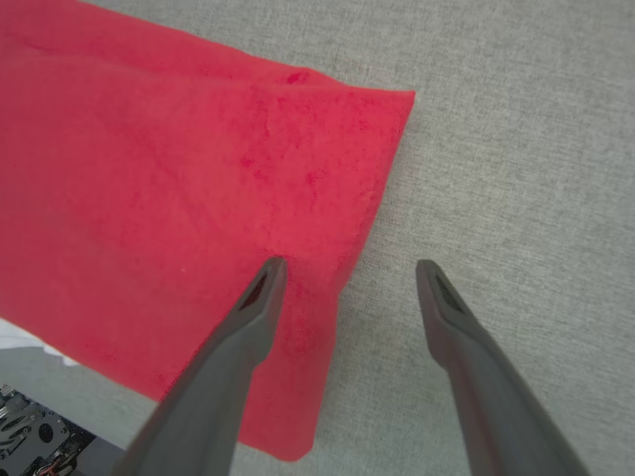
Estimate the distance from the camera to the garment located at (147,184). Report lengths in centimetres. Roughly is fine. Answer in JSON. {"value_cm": 14}
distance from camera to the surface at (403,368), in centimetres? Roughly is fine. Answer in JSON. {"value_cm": 14}
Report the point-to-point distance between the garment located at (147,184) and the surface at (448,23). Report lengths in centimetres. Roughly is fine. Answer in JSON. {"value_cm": 15}
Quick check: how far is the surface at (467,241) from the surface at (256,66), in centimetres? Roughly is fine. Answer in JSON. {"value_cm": 12}
